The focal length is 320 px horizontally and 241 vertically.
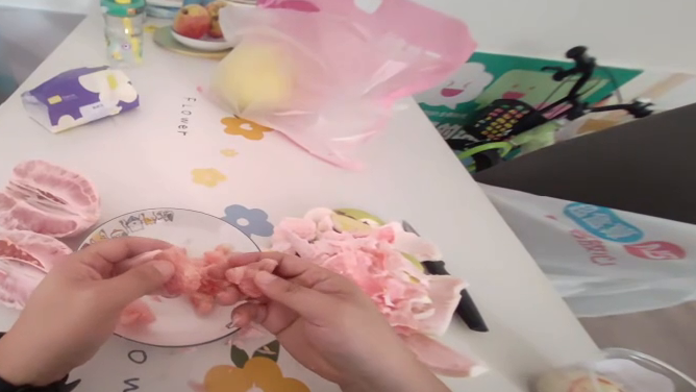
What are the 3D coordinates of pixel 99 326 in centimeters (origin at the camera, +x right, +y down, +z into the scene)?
(-12.6, 9.6, 13.6)

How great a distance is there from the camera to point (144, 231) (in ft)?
1.065

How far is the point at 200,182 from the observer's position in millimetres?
444

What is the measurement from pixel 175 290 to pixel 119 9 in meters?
0.708

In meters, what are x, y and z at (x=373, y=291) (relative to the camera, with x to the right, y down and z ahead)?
(0.025, 0.117, 0.340)

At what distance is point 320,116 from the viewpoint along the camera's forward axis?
53.0 centimetres

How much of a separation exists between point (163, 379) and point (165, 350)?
0.032 metres

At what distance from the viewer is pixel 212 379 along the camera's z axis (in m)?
0.250

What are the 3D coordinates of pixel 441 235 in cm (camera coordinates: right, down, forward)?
(11.2, 7.3, 54.7)

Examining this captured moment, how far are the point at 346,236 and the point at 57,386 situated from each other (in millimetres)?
326

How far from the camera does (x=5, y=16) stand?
821 mm

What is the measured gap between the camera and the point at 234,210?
428 mm

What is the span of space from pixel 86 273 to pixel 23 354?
0.234 feet

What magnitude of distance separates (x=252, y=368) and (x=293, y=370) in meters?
0.039

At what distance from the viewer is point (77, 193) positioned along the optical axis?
0.884ft

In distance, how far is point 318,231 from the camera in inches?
15.66

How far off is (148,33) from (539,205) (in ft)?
3.334

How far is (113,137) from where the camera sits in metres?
0.449
